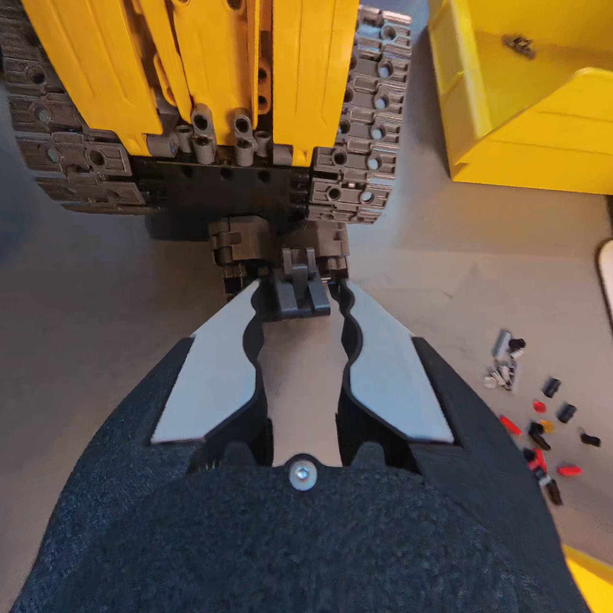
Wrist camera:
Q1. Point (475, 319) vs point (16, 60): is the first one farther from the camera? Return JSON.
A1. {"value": true}

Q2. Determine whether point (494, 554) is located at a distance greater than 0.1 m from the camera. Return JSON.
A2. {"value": false}

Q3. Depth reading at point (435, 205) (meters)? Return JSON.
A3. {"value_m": 0.226}

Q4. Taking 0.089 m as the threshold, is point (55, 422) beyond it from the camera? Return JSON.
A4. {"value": true}

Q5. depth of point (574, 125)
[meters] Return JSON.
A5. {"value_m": 0.166}

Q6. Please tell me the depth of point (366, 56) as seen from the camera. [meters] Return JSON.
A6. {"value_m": 0.106}

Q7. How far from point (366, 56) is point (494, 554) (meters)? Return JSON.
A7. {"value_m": 0.156}

